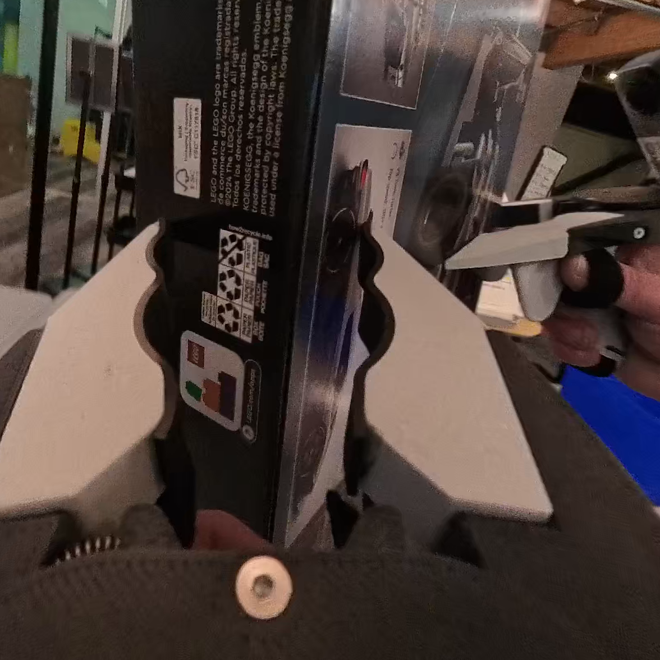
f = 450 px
Q: distance between the spot at (235, 353) and the spot at (445, 153) (centimetres)? Answer: ~13.2 centimetres
What's nearer the camera in this picture, the spot at (79, 317) or the spot at (618, 655)? Answer: The spot at (618, 655)
Please give distance of the spot at (79, 317) from the spot at (293, 320). [centimetres] Answer: ~6.1 centimetres
What's the distance from my viewpoint to the spot at (235, 353) (centimetres)? Answer: ~14.7 centimetres
